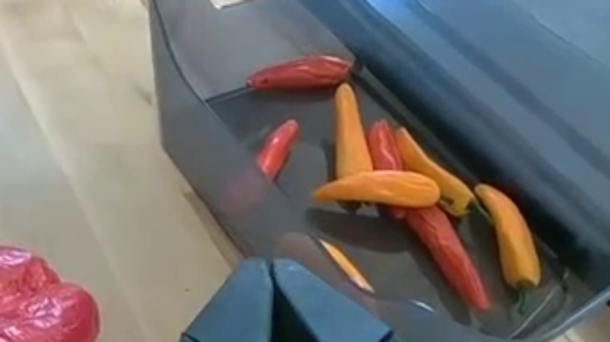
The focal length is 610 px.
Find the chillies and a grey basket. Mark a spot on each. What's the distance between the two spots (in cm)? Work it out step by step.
Chillies: pixel (406, 197), depth ≈ 25.7 cm
Grey basket: pixel (584, 161), depth ≈ 25.4 cm
Offset across the image ≈ 7.5 cm
Depth offset = 25.7 - 25.4 = 0.3 cm
Distance = sqrt(offset across the image^2 + depth offset^2) = sqrt(7.5^2 + 0.3^2) = 7.5 cm
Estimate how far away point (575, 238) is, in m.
0.264
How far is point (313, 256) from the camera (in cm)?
19.7
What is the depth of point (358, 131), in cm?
28.7
